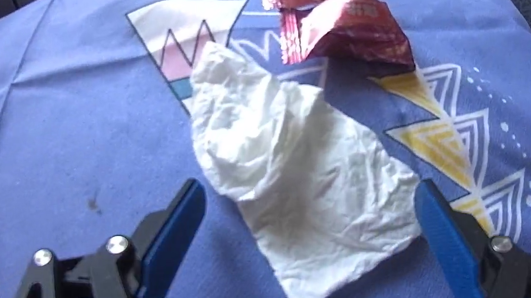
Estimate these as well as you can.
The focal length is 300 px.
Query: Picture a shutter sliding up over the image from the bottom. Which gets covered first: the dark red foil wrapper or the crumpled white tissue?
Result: the crumpled white tissue
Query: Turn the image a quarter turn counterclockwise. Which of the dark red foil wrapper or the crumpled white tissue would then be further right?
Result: the crumpled white tissue
